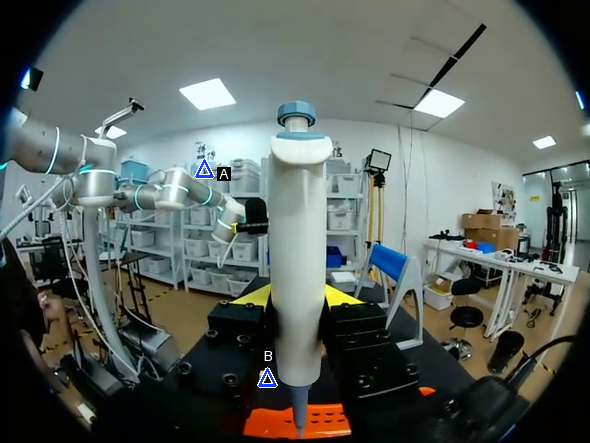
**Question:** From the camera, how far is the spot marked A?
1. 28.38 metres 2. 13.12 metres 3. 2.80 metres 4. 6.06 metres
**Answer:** 3

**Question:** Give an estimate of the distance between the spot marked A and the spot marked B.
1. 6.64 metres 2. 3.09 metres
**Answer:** 2

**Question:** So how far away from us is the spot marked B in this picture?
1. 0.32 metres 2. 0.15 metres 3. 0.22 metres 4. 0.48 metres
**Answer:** 1

